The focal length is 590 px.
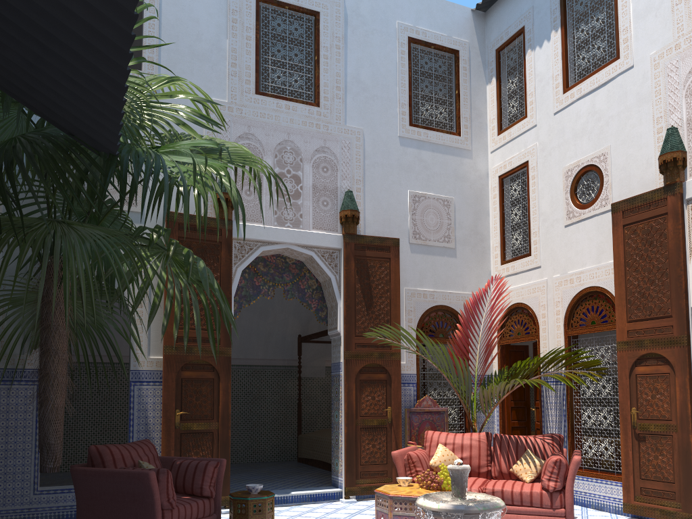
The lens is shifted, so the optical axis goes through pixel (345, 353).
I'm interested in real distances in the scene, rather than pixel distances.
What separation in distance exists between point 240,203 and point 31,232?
1548mm

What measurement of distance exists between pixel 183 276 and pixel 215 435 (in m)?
1.55

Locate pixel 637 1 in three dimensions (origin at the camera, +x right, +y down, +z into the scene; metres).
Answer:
(2.36, -2.84, 4.79)

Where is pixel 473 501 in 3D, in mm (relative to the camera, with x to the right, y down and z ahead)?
(566, 658, 2629)

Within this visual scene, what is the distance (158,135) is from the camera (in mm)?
3619

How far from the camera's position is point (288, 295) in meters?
5.77

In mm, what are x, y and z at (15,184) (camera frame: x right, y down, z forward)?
(-1474, -749, 2638)

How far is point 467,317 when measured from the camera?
532 cm

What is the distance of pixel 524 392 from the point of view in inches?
247

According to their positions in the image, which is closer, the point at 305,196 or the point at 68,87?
the point at 68,87

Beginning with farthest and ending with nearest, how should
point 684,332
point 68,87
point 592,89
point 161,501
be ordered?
point 592,89 > point 684,332 > point 161,501 > point 68,87

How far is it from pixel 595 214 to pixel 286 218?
2.74 metres

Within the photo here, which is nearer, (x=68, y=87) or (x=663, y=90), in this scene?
(x=68, y=87)

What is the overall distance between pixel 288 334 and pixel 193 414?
3.51 m

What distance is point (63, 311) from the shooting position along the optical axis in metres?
3.60

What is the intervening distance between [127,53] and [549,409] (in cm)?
469

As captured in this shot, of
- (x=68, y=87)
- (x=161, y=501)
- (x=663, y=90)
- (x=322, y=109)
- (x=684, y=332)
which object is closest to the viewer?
(x=68, y=87)

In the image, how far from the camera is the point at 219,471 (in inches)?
158

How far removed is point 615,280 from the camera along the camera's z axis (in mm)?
4771

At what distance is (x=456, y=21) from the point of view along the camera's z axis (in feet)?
21.3

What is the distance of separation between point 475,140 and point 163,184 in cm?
400

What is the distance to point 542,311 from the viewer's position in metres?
5.69

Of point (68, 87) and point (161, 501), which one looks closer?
point (68, 87)
